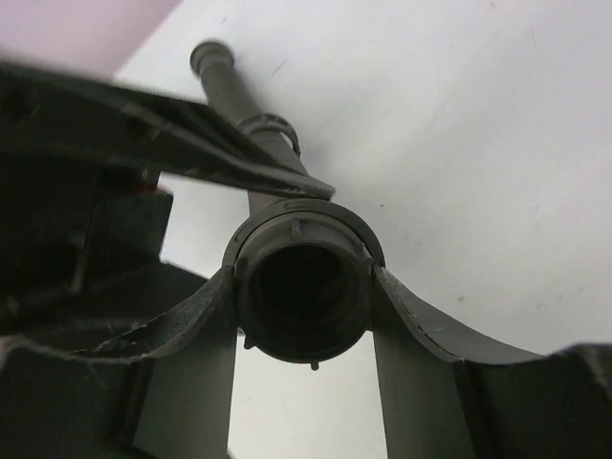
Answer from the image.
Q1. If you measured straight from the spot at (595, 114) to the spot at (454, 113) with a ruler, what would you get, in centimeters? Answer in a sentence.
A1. The distance separating the spot at (595, 114) and the spot at (454, 113) is roughly 11.2 centimeters.

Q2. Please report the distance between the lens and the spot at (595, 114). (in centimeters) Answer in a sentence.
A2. The camera sees the spot at (595, 114) at a depth of 31.1 centimeters.

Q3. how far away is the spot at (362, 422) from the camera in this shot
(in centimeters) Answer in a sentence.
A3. The range from the camera to the spot at (362, 422) is 31.1 centimeters.

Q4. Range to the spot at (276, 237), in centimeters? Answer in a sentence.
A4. The z-distance from the camera to the spot at (276, 237) is 14.1 centimeters.

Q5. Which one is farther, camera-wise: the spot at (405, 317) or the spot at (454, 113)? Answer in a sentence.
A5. In terms of distance to the camera, between the spot at (405, 317) and the spot at (454, 113) the larger belongs to the spot at (454, 113).

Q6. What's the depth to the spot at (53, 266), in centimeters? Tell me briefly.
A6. The spot at (53, 266) sits 14.7 centimeters from the camera.

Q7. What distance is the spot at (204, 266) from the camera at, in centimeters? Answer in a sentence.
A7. The photo places the spot at (204, 266) at a depth of 41.8 centimeters.

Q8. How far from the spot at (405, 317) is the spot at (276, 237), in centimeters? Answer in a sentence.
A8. distance from the spot at (276, 237) to the spot at (405, 317) is roughly 6.3 centimeters

